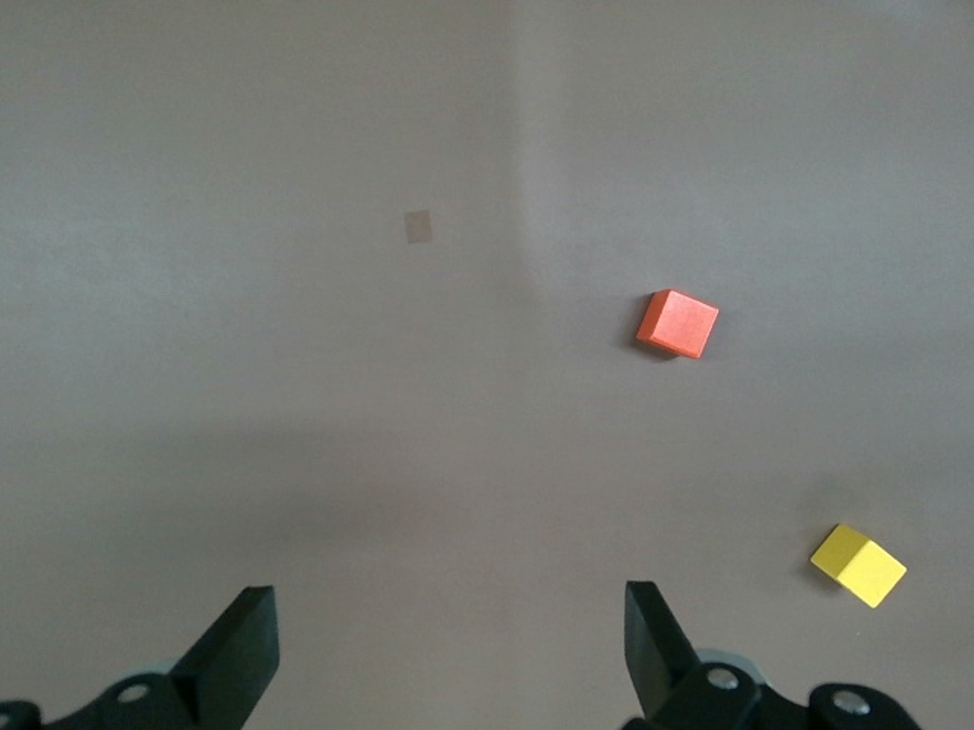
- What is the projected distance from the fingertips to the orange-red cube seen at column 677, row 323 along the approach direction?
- Around 0.370 m
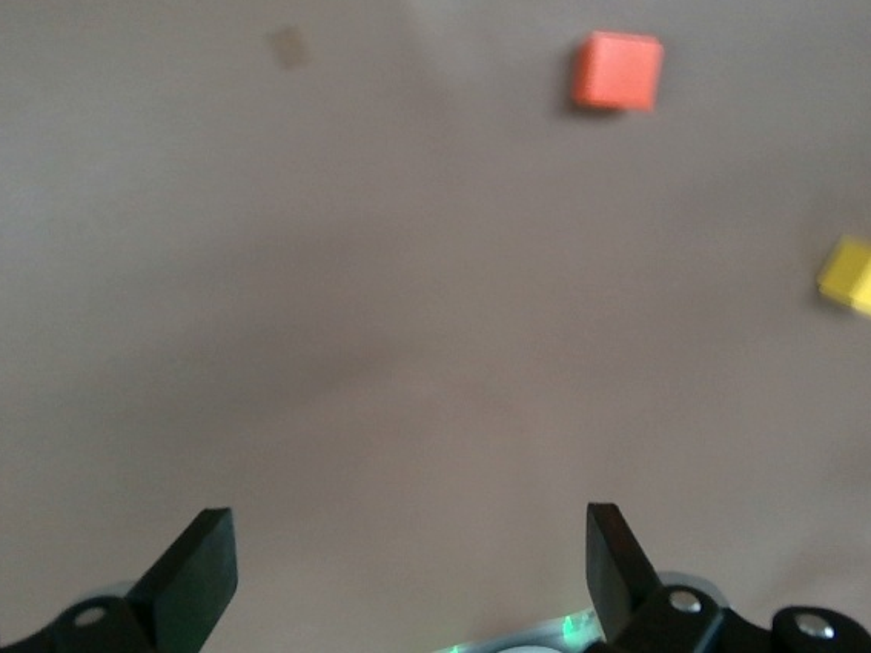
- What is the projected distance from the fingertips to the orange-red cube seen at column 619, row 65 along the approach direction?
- Around 0.297 m
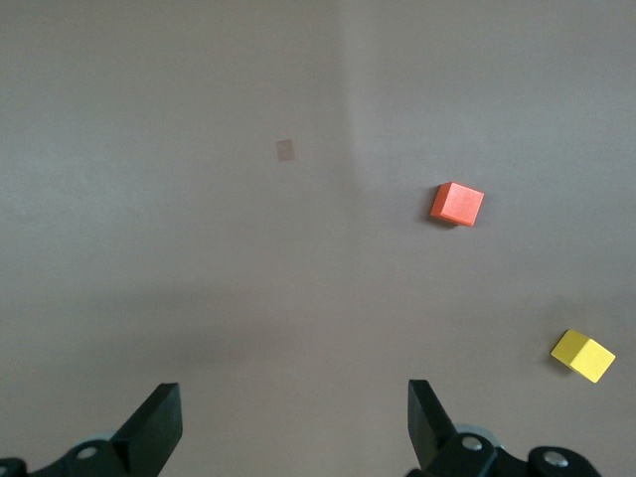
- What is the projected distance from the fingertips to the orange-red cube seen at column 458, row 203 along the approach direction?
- Around 0.373 m
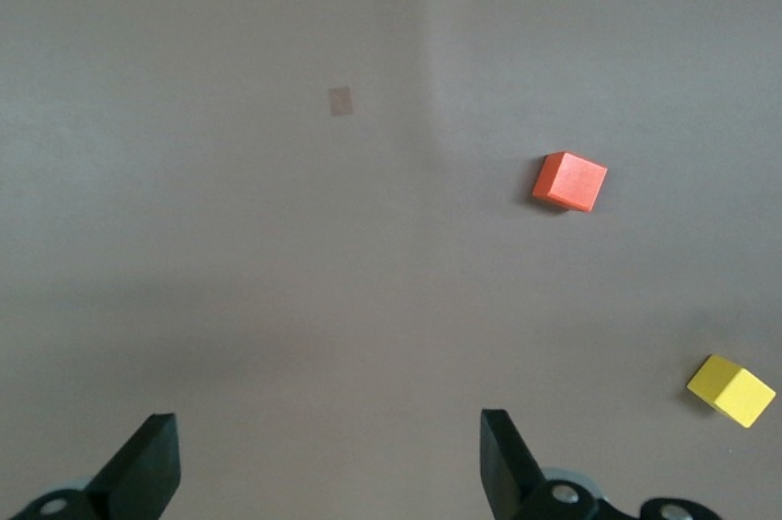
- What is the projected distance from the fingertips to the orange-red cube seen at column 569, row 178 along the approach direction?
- Around 0.365 m
